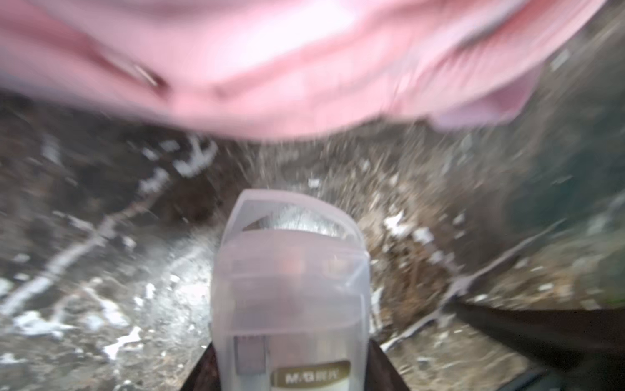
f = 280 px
From where the picture was taken, point (545, 319) is about 14.8 cm away.
The photo places the gold label seen at (312, 375) at a depth of 7.4 cm.
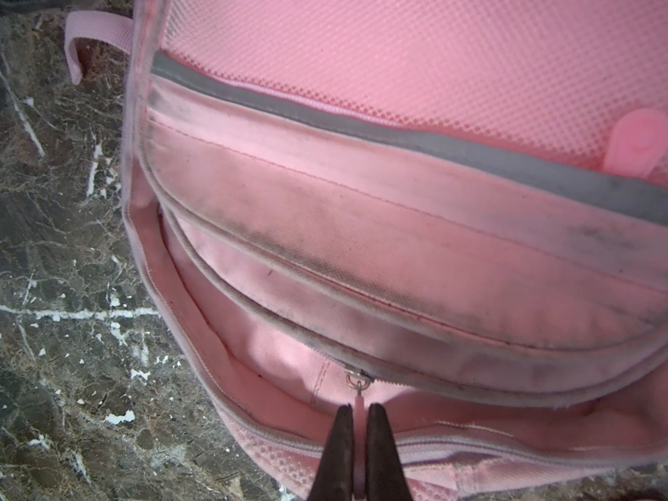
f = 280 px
From where the picture was taken, the small metal slider seen at (358, 381) is about 12.1 cm away.
The photo places point (655, 208) at a depth of 8.1 cm.
